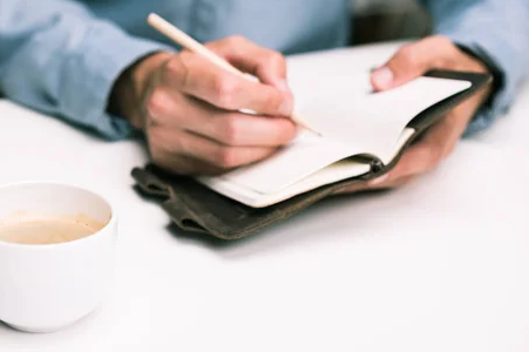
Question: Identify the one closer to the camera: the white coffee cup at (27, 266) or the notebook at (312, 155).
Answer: The white coffee cup is nearer.

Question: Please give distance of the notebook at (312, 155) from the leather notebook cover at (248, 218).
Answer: I'd say 6.6 cm.

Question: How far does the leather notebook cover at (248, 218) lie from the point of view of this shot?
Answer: Looks like 65.0 cm.

